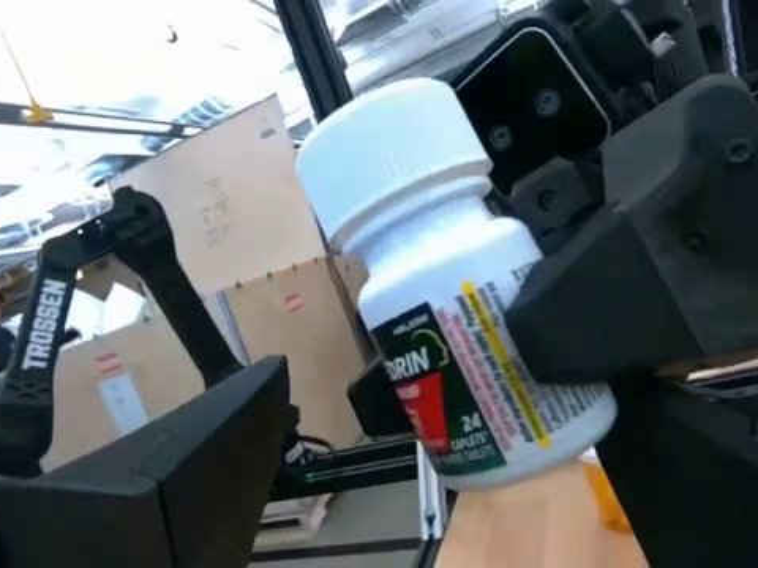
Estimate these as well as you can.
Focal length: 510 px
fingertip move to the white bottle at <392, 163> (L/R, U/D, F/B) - left by 0.9 centimeters, then up by 4.4 centimeters, then forward by 0.0 centimeters
